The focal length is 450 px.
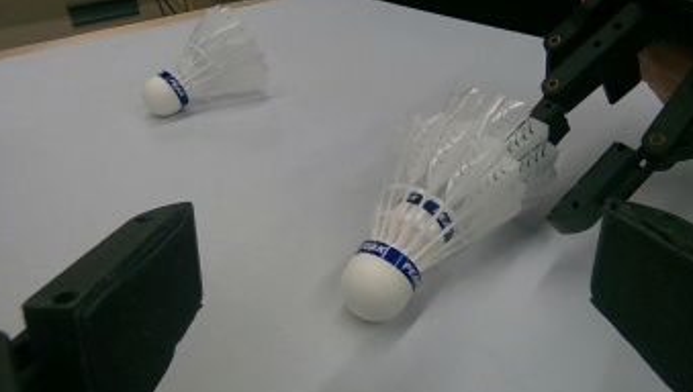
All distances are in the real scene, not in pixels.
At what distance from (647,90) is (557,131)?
0.22 meters

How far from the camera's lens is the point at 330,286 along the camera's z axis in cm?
18.1

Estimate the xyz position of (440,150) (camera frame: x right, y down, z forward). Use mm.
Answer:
(36, -18, 172)

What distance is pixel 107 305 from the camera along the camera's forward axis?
62 mm

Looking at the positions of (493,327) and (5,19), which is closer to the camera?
(493,327)

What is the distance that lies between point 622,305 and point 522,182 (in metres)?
0.10

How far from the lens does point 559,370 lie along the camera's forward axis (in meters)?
0.15

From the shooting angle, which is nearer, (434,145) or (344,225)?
(434,145)

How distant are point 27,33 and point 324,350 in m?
1.49

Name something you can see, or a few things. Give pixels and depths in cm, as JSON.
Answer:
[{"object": "white feather shuttlecock", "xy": [438, 211], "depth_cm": 16.3}]

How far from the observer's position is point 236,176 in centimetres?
24.2

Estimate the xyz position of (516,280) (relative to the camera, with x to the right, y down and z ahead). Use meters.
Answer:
(0.071, 0.035, 0.185)

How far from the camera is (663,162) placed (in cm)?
16.0

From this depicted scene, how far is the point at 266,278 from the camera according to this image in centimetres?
18.3

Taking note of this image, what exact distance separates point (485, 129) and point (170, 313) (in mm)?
136

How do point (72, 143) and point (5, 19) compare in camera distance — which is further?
point (5, 19)

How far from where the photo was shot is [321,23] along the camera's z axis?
480 millimetres

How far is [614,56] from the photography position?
188 mm
